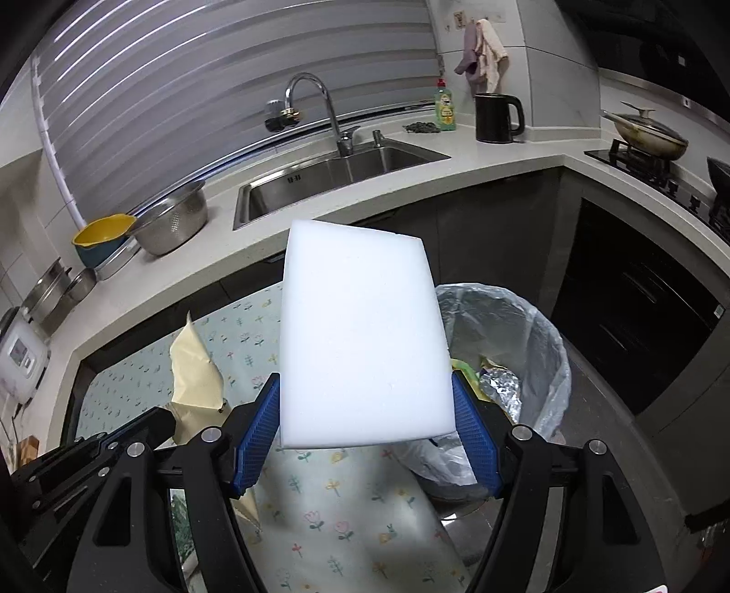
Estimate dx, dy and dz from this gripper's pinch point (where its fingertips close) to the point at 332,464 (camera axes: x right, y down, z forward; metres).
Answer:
(-0.036, 0.121, 0.123)

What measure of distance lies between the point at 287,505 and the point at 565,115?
1.310 m

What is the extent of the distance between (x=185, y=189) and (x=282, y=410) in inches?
33.34

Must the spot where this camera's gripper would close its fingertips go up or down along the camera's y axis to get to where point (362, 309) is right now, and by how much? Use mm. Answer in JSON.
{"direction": "up", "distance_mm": 36}

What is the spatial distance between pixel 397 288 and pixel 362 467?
0.672 ft

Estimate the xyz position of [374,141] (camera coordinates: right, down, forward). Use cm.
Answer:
(2.7, -62.2, 93.0)

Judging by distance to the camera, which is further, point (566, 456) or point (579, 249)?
point (579, 249)

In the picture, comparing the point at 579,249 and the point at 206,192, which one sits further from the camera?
the point at 206,192

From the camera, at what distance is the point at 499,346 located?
16.20 inches

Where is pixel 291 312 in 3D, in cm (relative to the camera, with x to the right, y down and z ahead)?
(-2.9, 0.2, 10.7)

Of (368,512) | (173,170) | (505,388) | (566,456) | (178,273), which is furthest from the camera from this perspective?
(173,170)

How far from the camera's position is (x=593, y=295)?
760 millimetres

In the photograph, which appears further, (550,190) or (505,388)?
(550,190)

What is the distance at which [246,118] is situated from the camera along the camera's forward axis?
79.0cm

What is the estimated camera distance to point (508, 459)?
0.066m

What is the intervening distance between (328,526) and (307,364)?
0.700ft

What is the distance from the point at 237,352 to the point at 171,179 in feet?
2.865

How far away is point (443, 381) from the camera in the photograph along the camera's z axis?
108 mm

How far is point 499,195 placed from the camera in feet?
2.135

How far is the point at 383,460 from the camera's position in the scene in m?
0.246

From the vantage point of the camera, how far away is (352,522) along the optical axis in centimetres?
20.6

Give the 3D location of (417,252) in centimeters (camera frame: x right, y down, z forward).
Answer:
(2.5, -2.7, 13.9)

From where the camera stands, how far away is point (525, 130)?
2.275ft

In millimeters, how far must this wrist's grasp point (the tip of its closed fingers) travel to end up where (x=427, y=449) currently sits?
154

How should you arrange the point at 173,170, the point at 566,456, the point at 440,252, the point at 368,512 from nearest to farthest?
the point at 566,456, the point at 368,512, the point at 440,252, the point at 173,170

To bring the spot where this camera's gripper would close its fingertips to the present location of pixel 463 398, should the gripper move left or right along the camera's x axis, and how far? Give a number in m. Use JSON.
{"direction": "right", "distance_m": 0.035}

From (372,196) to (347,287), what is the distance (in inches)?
18.35
